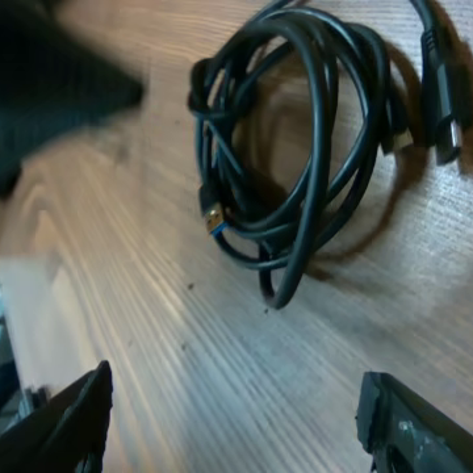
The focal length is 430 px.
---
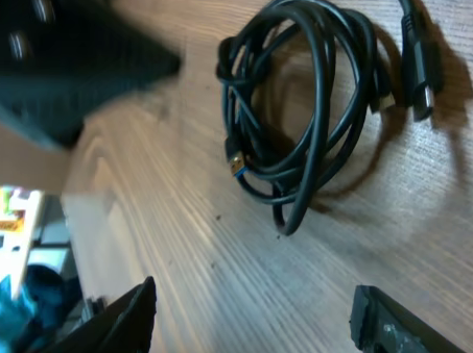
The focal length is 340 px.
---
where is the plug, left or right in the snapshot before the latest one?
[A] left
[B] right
B
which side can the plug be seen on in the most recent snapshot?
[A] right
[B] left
A
